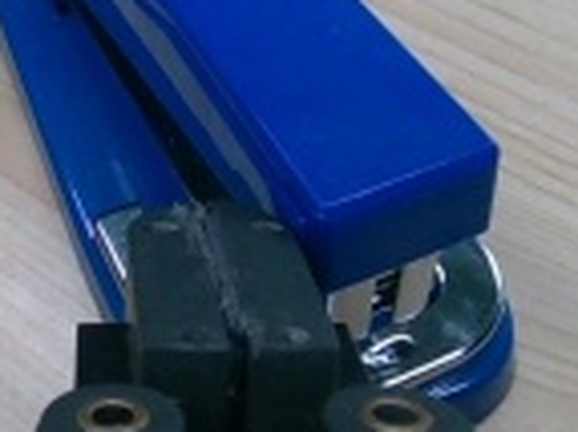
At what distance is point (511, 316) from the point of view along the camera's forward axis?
0.139 meters

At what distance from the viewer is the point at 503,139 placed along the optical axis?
0.176 metres

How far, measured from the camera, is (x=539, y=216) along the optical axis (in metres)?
0.165

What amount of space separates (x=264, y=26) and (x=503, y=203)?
0.081 meters

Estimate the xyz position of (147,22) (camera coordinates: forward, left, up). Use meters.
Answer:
(0.114, 0.019, 0.025)

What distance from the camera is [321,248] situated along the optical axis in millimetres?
85

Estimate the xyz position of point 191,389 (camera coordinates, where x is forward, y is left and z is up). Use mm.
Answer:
(77, 9, -15)

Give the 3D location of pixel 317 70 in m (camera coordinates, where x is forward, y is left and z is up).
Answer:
(0.093, -0.002, 0.015)

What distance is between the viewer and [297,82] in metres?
0.092

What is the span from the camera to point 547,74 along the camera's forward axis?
18.7cm

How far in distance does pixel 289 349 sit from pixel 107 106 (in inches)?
3.86

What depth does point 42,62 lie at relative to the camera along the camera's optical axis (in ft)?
0.557

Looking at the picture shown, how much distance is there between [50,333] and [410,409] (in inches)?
3.36

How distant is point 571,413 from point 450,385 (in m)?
0.023

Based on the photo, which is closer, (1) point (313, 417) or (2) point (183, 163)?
(1) point (313, 417)

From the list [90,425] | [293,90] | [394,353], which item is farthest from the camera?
[394,353]

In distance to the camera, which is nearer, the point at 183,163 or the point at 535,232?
the point at 183,163

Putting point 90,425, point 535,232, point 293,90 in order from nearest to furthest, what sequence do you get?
point 90,425, point 293,90, point 535,232

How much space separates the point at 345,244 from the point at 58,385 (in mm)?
73

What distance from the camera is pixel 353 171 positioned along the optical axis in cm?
8.4

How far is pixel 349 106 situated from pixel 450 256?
5.6 cm

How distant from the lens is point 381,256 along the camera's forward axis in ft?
0.288
